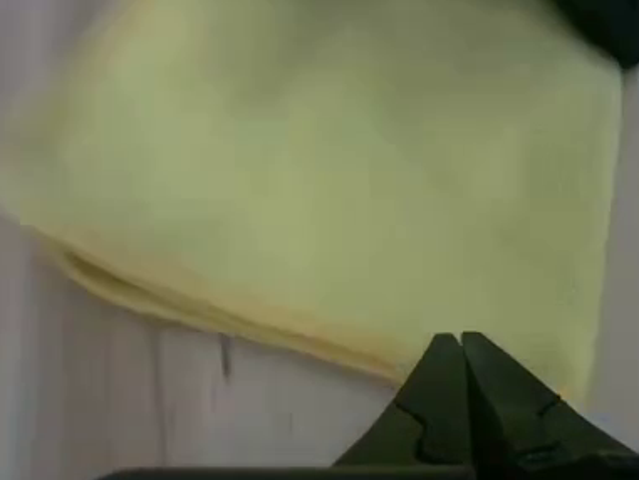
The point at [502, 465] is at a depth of 6.7 cm.
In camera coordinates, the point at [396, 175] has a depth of 15.5 cm.
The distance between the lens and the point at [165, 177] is 16.2 cm.
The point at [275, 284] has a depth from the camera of 14.4 cm.
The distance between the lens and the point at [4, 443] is 13.5 cm.
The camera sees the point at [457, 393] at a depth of 7.6 cm.
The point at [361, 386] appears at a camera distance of 13.3 cm.
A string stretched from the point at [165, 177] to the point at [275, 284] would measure 4.7 cm.
